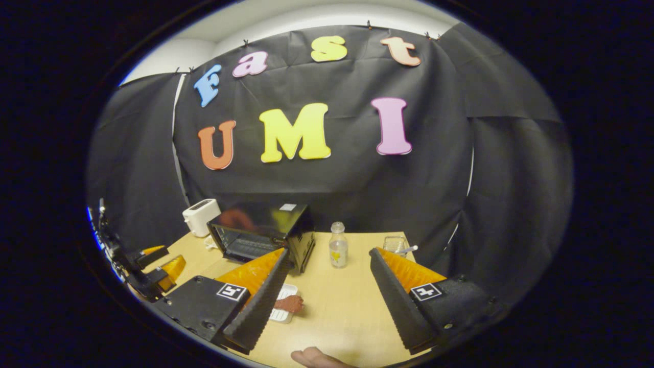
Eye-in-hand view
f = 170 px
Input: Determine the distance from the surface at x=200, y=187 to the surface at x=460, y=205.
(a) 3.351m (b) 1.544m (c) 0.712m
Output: b
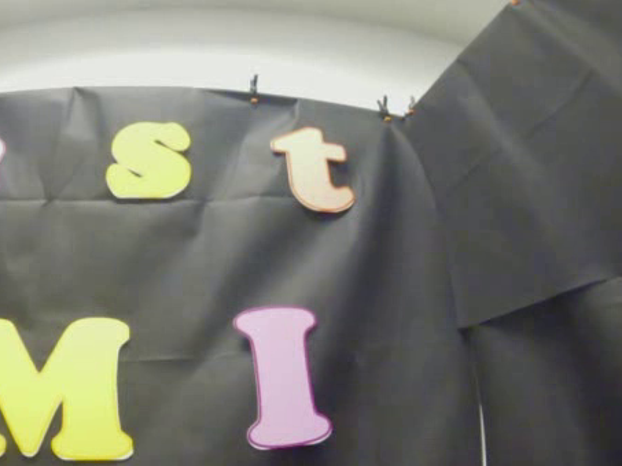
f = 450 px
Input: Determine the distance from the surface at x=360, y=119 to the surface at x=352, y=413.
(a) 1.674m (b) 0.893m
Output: b
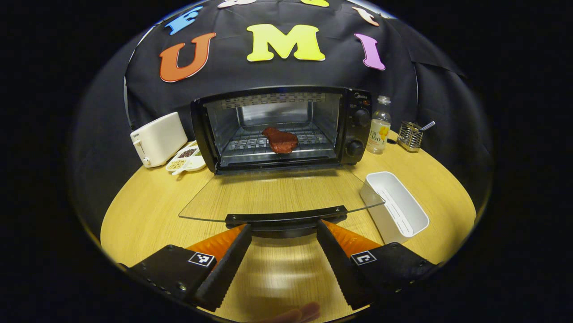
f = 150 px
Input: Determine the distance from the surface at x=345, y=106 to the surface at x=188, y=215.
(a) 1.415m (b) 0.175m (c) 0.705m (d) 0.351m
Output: d
